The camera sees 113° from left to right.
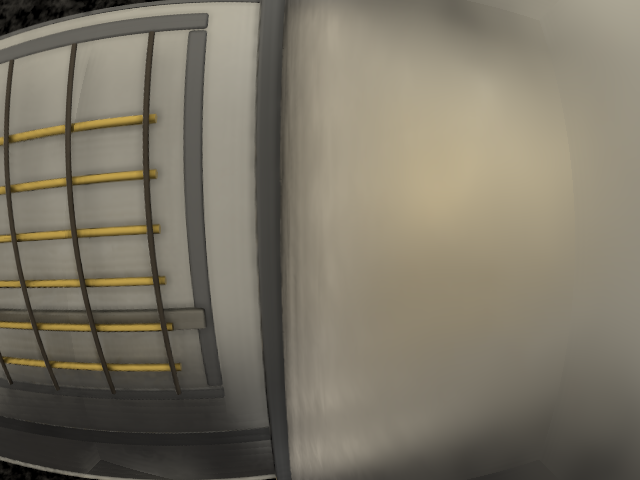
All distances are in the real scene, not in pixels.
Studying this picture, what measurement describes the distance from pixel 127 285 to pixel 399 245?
28.82 inches

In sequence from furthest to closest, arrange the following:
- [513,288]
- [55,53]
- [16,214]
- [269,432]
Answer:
[269,432] > [16,214] > [55,53] > [513,288]

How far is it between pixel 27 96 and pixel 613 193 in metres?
1.043

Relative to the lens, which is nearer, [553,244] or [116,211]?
[553,244]

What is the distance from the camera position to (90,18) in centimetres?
54.6

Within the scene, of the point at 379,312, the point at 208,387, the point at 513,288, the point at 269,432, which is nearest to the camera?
the point at 513,288

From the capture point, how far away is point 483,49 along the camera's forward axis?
115 mm

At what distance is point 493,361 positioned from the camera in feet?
0.408

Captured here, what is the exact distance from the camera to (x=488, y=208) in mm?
128

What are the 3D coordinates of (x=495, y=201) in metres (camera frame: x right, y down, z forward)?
(0.075, -0.016, 0.124)

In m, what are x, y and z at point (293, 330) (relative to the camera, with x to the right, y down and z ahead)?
(-0.055, 0.187, 0.652)

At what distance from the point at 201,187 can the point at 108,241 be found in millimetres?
285

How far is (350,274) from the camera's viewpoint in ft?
1.004

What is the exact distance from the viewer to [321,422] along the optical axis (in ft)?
1.488

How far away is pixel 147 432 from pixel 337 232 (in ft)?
3.353

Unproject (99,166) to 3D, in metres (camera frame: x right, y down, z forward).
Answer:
(-0.540, -0.180, 0.655)

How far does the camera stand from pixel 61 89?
0.574 m

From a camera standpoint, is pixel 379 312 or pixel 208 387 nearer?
pixel 379 312

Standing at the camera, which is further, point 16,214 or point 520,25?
point 16,214

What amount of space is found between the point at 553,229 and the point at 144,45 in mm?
867

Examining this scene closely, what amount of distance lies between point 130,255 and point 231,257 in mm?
267

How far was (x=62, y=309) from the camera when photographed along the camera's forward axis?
0.698 meters

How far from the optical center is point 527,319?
10.7 cm
